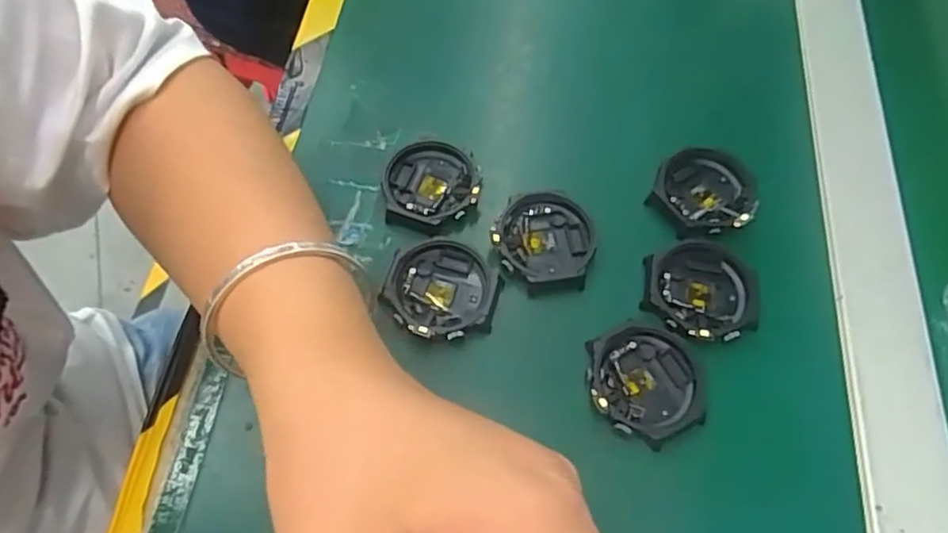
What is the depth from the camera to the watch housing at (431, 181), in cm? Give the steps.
Edges: (381, 187), (482, 187)
Physical span parallel to the image plane ≈ 5.2 cm
Span in pixels = 482 − 381 = 101 px
Focal length ≈ 630 px
Depth = focal length × physical span / span in pixels = 630 × 5.2 / 101 = 32.4 cm
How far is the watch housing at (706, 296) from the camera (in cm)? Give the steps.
Edges: (640, 302), (759, 301)
Physical span parallel to the image plane ≈ 5.6 cm
Span in pixels = √((759 − 640)² + (302 − 301)²) = 119 px
Depth = focal length × physical span / span in pixels = 630 × 5.6 / 119 = 29.6 cm
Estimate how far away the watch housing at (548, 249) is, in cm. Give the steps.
Edges: (489, 240), (595, 240)
Physical span parallel to the image plane ≈ 5.2 cm
Span in pixels = 595 − 489 = 106 px
Depth = focal length × physical span / span in pixels = 630 × 5.2 / 106 = 30.9 cm
